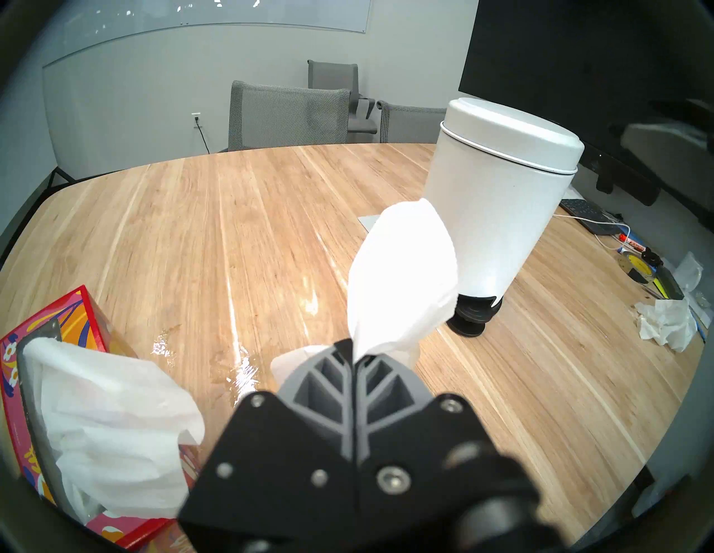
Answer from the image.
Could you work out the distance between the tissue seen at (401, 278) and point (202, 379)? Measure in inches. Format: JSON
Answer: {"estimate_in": 11.0}
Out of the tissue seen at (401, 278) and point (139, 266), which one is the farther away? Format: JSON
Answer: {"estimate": "point (139, 266)"}
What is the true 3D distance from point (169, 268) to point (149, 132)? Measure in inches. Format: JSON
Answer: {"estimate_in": 95.6}
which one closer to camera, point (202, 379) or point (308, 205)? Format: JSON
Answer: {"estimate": "point (202, 379)"}
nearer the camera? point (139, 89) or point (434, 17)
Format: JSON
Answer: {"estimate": "point (139, 89)"}
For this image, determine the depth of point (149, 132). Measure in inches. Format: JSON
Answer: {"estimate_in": 77.5}
